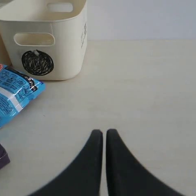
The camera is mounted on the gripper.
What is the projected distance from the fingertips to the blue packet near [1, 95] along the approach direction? Roughly 226 mm ahead of the tips.
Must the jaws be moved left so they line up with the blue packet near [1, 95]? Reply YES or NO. YES.
